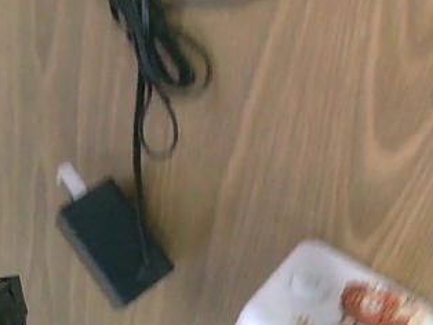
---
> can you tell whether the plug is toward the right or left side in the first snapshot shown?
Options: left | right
left
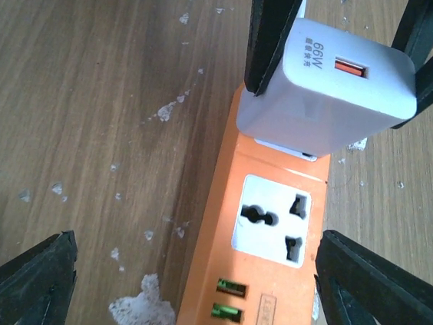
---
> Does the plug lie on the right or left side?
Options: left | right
right
